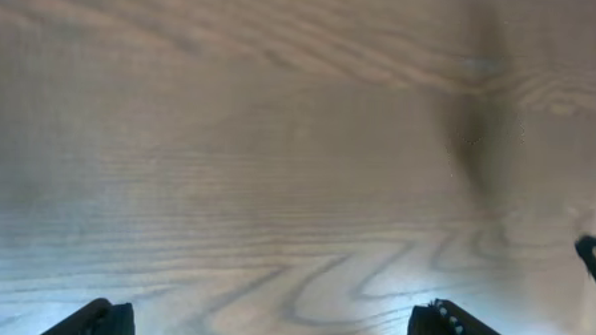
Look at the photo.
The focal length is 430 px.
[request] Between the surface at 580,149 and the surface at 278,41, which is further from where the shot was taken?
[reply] surface at 580,149
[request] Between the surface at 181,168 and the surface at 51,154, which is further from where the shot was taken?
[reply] surface at 181,168
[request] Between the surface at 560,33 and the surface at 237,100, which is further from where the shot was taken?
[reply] surface at 560,33
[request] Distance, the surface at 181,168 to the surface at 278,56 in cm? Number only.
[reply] 12.8
